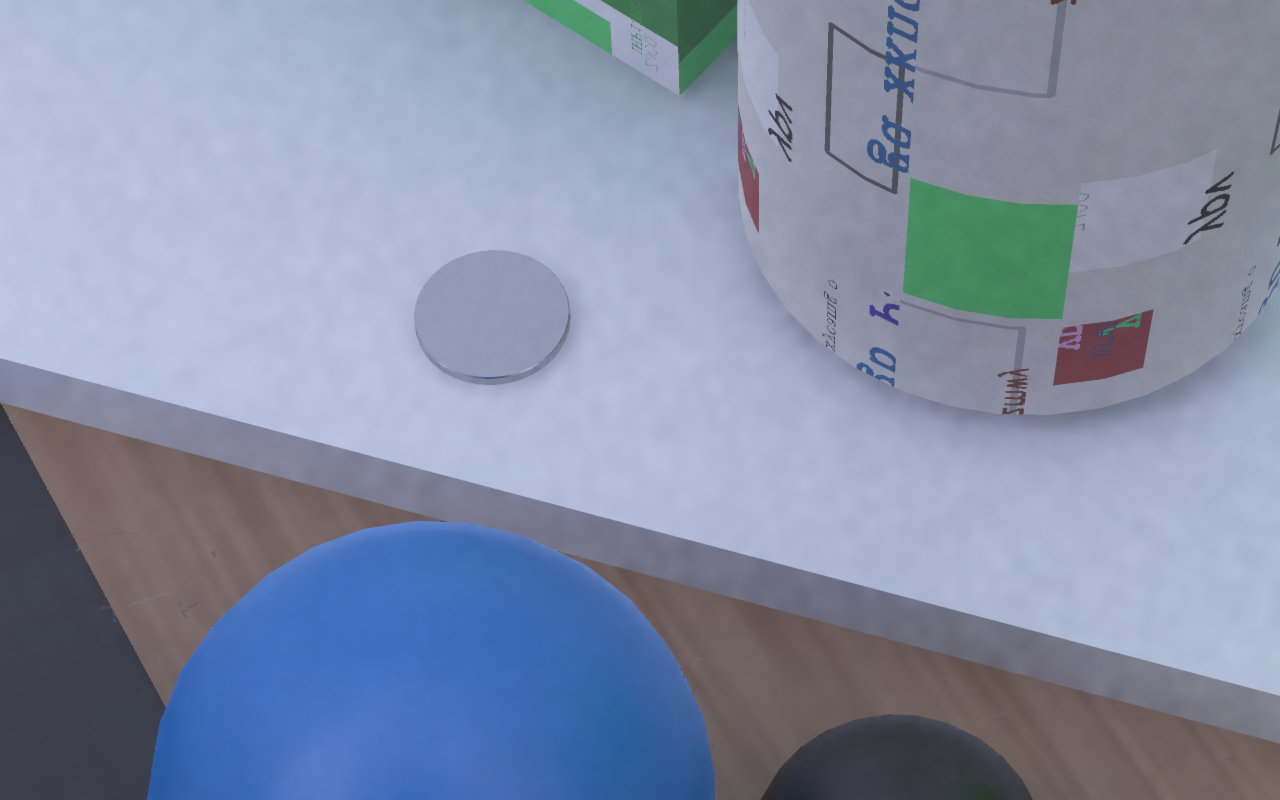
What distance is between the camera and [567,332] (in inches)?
19.42

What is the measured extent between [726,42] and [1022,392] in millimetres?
83

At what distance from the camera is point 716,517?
0.476m

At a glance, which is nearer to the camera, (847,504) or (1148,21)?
(1148,21)

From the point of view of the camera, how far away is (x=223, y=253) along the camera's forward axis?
50.4 cm

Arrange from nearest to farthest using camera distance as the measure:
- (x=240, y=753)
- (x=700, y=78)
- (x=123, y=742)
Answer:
(x=240, y=753)
(x=123, y=742)
(x=700, y=78)

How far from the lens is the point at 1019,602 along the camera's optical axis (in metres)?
0.467

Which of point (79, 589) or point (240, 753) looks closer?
point (240, 753)

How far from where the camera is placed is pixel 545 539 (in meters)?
0.488

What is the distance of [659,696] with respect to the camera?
1.351 ft

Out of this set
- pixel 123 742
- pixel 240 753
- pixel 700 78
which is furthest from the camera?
pixel 700 78

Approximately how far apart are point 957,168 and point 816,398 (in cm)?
6.4

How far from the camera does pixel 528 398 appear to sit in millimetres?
488

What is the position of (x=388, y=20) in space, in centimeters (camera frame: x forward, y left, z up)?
(52.7, 4.0, 6.0)

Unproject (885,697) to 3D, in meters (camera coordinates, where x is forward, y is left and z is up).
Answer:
(0.475, -0.035, -0.042)

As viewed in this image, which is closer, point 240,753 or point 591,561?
point 240,753

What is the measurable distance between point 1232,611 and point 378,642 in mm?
132

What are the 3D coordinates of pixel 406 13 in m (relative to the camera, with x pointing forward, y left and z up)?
(0.528, 0.037, 0.061)

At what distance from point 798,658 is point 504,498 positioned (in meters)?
0.048

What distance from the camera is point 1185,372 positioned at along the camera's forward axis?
47.9 centimetres

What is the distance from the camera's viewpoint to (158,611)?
1.594ft

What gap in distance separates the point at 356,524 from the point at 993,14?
13.9cm
